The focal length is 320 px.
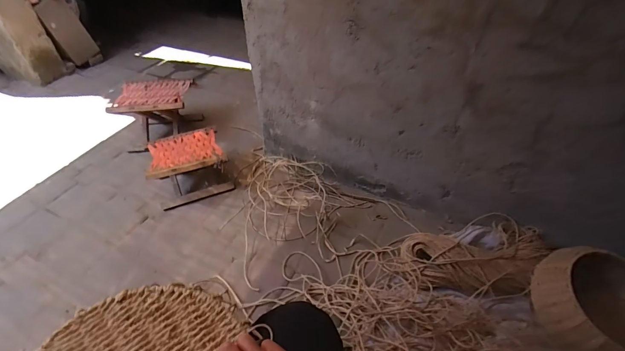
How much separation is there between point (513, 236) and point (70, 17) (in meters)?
2.82

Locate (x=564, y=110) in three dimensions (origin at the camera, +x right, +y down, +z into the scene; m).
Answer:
(0.664, -0.170, 0.854)

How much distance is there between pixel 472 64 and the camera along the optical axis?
2.843 ft

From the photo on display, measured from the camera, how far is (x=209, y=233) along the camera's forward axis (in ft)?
3.91

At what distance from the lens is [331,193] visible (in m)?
1.32

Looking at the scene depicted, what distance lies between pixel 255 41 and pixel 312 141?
0.42 metres

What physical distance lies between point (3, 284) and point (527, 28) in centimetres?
167.1

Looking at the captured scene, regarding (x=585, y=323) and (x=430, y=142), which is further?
(x=430, y=142)

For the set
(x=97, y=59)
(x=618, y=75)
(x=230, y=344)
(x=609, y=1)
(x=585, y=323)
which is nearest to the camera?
(x=230, y=344)

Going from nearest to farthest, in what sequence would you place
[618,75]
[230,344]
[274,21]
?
[230,344] < [618,75] < [274,21]

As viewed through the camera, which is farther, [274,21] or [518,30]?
[274,21]

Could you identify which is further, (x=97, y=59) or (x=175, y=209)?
(x=97, y=59)

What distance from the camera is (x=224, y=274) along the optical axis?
106.1 centimetres

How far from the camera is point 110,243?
1.16m

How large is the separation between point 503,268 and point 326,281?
557mm

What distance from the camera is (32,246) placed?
1.14 m

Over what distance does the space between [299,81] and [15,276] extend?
1148 mm

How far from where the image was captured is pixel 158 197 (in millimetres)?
1325

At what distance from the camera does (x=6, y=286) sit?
104.8 cm

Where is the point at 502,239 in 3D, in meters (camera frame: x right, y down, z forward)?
(0.639, 0.215, 1.092)

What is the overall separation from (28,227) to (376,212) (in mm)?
1306

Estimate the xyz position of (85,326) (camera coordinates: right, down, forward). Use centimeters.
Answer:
(-28.0, 18.7, 39.9)

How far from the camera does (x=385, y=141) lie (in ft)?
3.79
